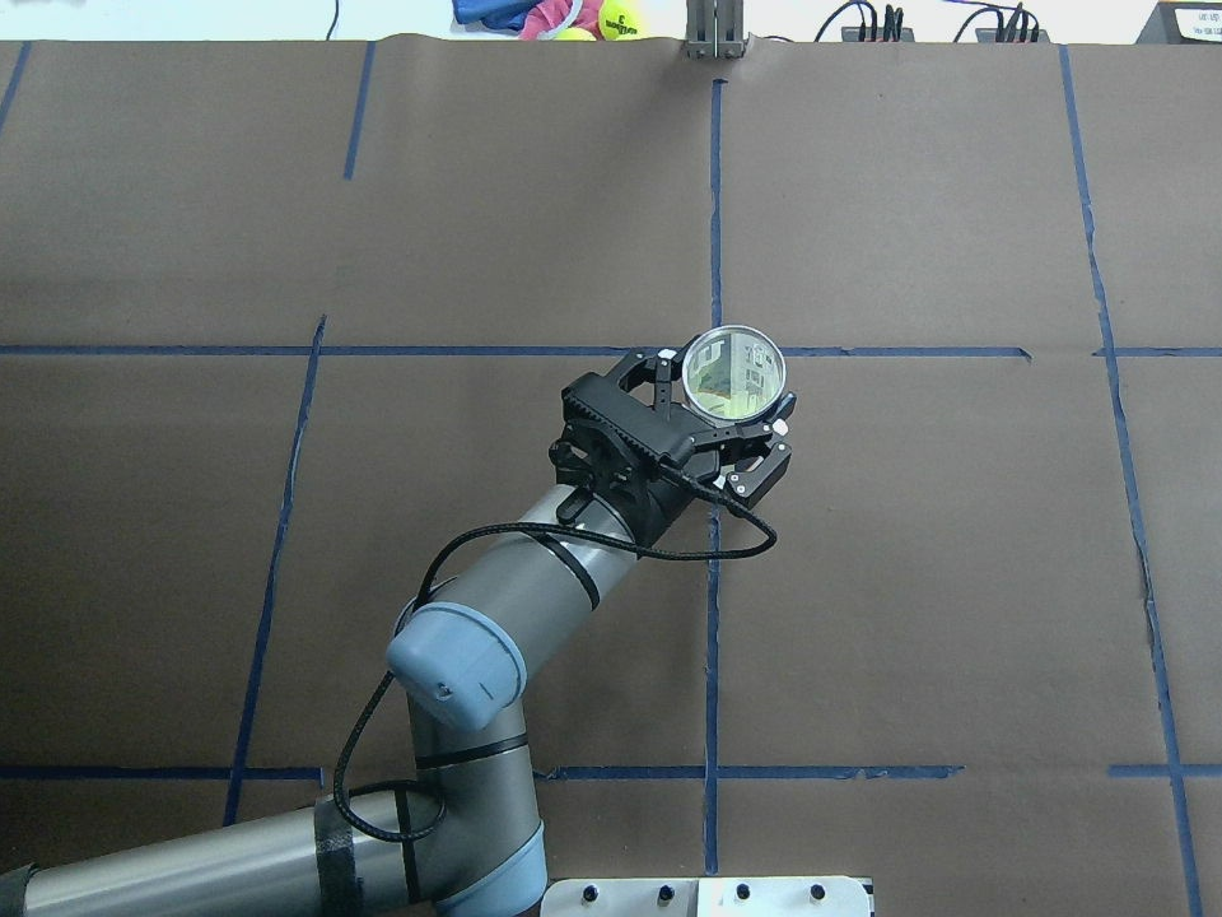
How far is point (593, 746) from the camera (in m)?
0.762
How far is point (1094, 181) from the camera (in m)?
0.975
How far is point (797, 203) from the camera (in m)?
0.970
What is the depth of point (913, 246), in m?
0.941
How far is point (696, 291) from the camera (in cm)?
92.5
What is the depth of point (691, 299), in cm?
92.0
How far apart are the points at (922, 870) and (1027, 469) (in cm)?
37.4
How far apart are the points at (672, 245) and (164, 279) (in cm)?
52.9
